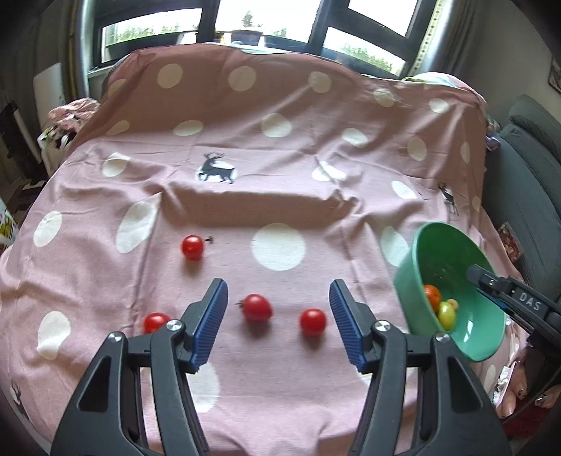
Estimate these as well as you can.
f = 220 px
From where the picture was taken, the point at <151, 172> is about 278 millimeters away.
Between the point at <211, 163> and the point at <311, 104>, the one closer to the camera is the point at <211, 163>.
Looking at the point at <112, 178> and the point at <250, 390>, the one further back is the point at <112, 178>.
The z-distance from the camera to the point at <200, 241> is 222 millimeters.
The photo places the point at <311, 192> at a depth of 290 millimeters.
